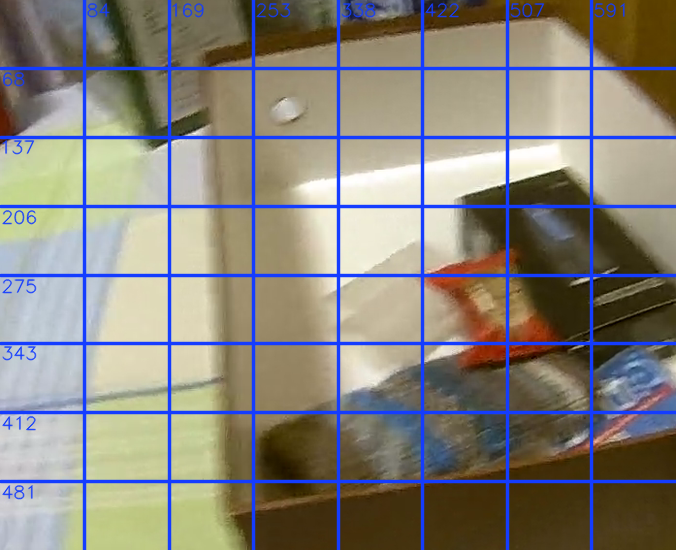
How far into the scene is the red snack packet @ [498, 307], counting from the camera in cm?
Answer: 34.5 centimetres
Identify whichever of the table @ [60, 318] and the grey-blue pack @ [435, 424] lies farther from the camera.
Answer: the table
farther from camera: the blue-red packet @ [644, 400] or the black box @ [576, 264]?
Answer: the black box
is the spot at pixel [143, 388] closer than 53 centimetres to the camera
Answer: yes
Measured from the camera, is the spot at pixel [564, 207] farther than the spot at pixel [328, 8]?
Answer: no
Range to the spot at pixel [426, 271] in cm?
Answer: 40.7 centimetres
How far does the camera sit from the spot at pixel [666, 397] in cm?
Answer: 31.7 centimetres
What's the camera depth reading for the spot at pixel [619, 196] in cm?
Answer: 43.8 centimetres
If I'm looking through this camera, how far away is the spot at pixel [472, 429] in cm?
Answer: 28.8 centimetres
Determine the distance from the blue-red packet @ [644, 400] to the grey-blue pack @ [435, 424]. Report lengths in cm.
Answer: 10.7 centimetres
